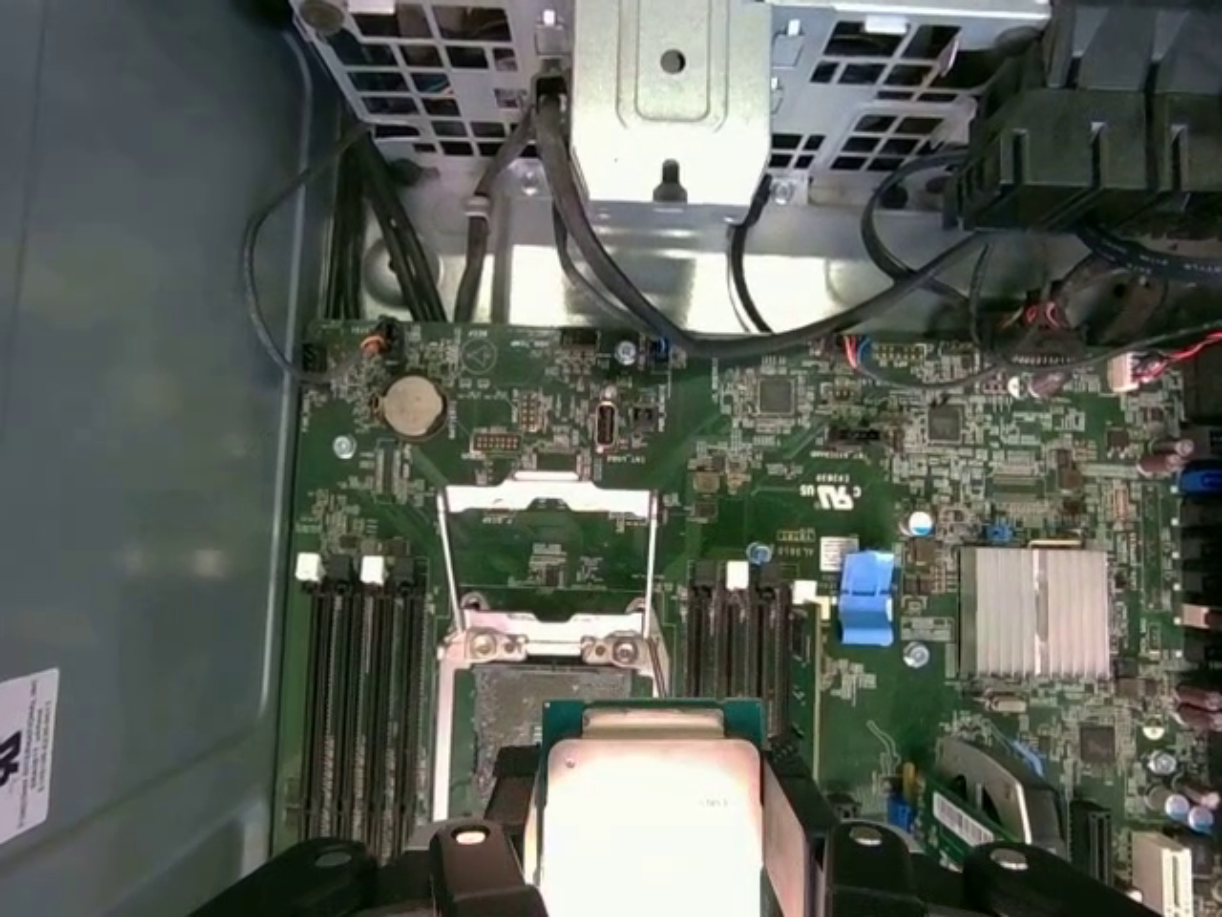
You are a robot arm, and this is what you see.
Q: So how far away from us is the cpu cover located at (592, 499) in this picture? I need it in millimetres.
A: From the viewpoint of this photo, the cpu cover located at (592, 499) is 256 millimetres away.
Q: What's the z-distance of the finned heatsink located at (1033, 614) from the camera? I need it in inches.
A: The finned heatsink located at (1033, 614) appears at a camera distance of 9.5 inches.
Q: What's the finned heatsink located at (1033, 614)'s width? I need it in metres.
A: Measured across, the finned heatsink located at (1033, 614) comes to 0.046 metres.
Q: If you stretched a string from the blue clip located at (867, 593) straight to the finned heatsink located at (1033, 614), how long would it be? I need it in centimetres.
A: The vector from the blue clip located at (867, 593) to the finned heatsink located at (1033, 614) has a length of 5.2 centimetres.
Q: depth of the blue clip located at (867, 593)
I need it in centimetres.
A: The blue clip located at (867, 593) is at a depth of 25.0 centimetres.
